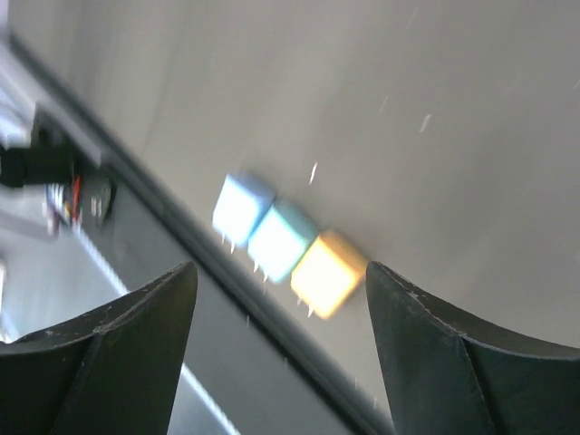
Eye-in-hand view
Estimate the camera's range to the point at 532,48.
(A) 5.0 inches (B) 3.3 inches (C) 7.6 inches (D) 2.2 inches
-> (C)
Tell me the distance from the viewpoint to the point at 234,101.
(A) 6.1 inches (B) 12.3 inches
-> (B)
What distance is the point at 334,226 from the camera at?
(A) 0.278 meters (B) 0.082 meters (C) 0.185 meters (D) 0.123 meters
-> (A)
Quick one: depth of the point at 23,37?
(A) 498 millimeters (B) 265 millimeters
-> (A)
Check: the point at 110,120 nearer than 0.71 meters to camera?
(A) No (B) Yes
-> (B)
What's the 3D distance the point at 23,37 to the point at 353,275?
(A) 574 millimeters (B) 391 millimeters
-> (A)
